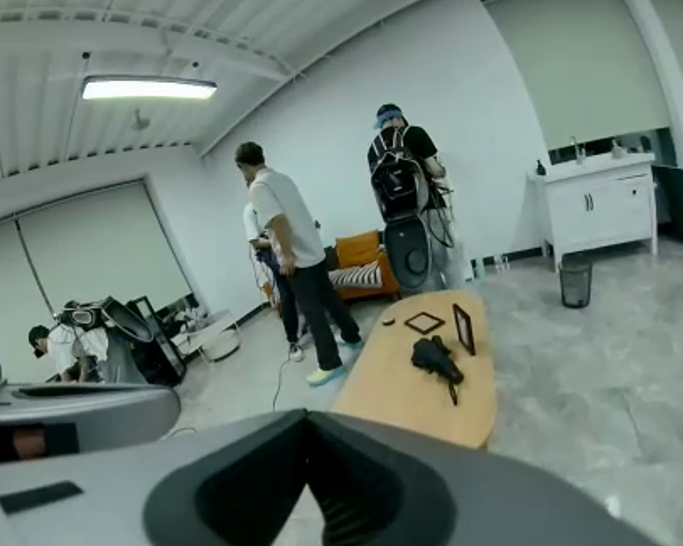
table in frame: yes
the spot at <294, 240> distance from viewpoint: 5.1 feet
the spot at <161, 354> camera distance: 7.3 feet
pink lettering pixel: not in this picture
